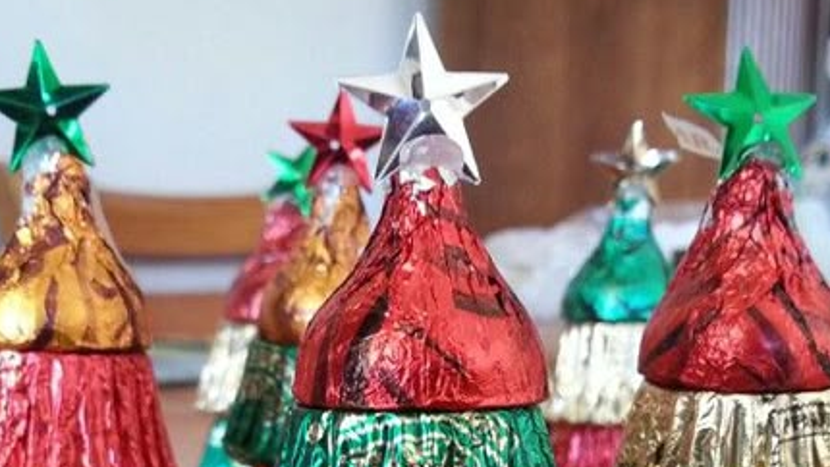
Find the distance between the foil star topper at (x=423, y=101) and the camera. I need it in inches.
Approximately 7.4 inches.
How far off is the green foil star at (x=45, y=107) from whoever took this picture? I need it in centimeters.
About 22.9 centimeters.
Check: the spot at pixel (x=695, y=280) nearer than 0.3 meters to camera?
yes
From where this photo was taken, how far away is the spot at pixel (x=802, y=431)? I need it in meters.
I'd estimate 0.217 meters.
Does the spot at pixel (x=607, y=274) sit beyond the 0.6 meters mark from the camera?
no
